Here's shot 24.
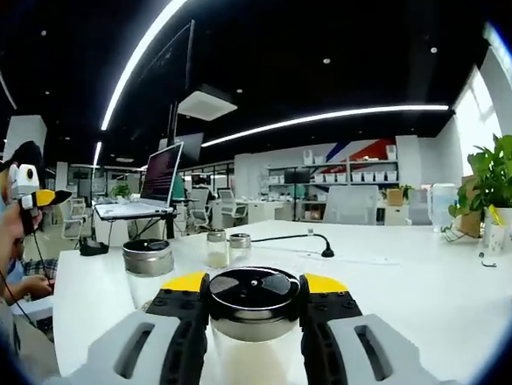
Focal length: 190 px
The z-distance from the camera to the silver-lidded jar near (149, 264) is 5.6 inches.
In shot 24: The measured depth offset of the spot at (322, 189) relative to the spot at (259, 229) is 165.7 inches.
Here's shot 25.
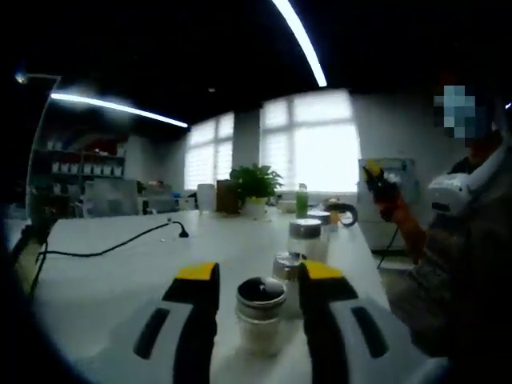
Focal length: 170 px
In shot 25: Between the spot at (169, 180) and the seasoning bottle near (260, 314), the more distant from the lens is the spot at (169, 180).
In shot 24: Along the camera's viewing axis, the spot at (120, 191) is 96.5 inches out.
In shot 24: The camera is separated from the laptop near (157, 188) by 26.0 inches.
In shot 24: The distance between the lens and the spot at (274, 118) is 164.4 inches.
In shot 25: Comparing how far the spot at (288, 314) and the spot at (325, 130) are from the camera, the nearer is the spot at (288, 314).
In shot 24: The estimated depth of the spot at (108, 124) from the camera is 125.5 inches.
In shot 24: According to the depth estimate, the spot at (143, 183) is 30.8 inches from the camera.
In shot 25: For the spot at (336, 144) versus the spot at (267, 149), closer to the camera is the spot at (336, 144).
